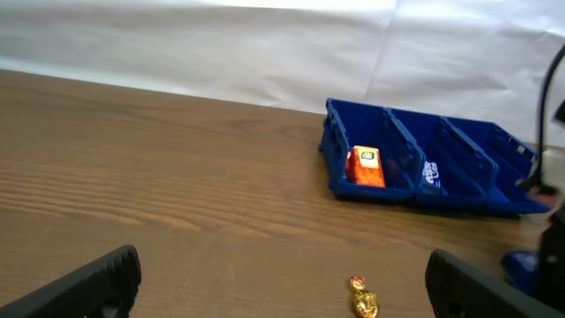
(1) How far is the gold candy at (x=362, y=299) from where the picture was taken?
Solution: ~26.5 cm.
(2) How far is the orange candy at (x=366, y=165) from where the picture was taken?
Solution: ~39.4 cm.
(3) How far is point (x=329, y=234) from where the picture was taken?
Solution: ~34.2 cm.
(4) How far is point (x=10, y=107) from where the picture was taken?
Solution: ~45.8 cm.
